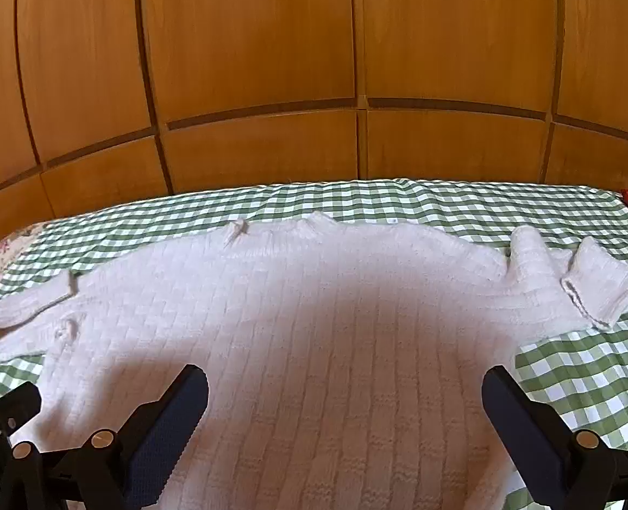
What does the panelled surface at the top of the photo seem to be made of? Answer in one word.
Wood
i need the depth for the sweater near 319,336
280 millimeters
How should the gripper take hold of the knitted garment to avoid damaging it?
Pinch gently, without snagging the knit.
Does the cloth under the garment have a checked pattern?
Yes, the cloth underneath has a checked pattern.
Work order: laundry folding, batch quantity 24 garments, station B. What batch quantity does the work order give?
The work order gives a batch quantity of 24 garments.
